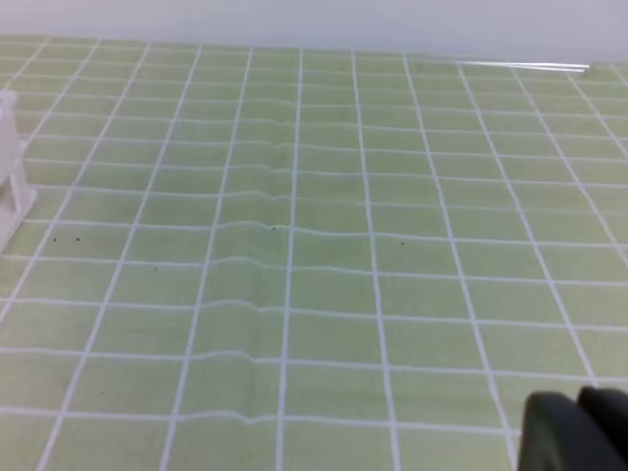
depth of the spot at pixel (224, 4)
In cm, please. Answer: 73.8 cm
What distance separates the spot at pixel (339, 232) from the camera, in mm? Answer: 463 mm
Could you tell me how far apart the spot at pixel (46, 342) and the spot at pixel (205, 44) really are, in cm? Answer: 45.6 cm
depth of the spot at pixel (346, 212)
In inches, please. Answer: 19.1 in
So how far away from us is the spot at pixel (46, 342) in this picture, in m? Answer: 0.361 m
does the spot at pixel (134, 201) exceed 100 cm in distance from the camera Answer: No
